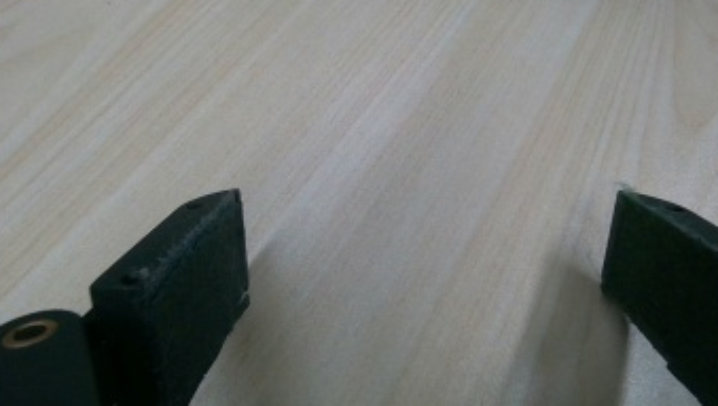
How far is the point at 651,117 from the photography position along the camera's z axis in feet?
0.40

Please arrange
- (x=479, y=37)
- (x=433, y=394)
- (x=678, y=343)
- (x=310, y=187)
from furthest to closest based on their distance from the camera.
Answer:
(x=479, y=37)
(x=310, y=187)
(x=433, y=394)
(x=678, y=343)

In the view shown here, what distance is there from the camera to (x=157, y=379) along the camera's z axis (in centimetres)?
6.3

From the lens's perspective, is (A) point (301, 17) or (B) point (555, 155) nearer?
(B) point (555, 155)

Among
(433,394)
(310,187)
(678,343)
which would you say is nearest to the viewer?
(678,343)

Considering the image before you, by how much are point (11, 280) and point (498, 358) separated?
4.33 inches

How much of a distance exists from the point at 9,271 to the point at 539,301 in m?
0.12

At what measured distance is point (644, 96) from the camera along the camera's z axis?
124 millimetres

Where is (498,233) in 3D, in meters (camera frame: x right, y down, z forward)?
(0.033, 0.007, 0.108)

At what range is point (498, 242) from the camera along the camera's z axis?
10.7 centimetres

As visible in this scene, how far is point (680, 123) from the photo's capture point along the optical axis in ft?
0.39

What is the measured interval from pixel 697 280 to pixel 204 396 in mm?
92

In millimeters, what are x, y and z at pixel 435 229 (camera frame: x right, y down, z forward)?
(18, 6, 109)

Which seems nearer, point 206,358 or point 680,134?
point 206,358

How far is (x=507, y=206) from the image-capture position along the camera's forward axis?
11.1cm

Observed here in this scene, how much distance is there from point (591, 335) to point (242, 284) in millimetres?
75

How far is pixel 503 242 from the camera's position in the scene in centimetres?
10.7

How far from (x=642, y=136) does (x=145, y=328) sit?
0.12m

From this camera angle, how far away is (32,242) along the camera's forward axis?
0.371 feet

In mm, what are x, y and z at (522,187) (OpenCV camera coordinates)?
(41, -4, 113)

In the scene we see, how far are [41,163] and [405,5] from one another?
0.11m

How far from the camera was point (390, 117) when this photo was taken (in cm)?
12.4
